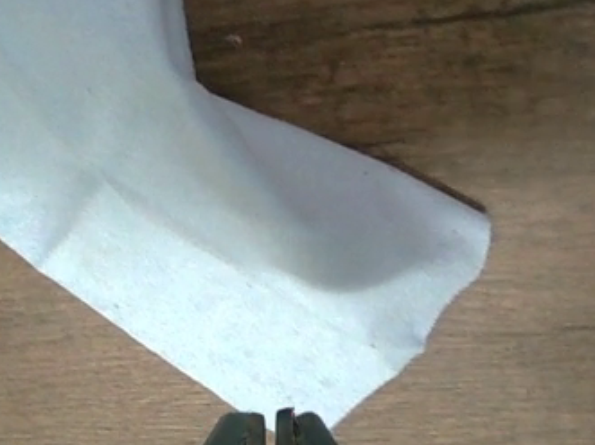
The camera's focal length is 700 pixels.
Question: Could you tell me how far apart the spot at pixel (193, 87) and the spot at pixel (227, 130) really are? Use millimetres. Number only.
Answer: 10

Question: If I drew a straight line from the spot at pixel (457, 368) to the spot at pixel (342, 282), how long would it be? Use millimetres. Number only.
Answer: 32

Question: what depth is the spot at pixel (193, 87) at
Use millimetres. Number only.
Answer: 115

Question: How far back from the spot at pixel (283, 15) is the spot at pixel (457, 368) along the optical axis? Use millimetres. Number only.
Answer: 26

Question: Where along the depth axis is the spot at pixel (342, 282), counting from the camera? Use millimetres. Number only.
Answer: 133

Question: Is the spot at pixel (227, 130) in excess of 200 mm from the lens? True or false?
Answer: False.

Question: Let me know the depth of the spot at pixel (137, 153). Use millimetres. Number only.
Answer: 122

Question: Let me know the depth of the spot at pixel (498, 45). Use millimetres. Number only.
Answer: 116

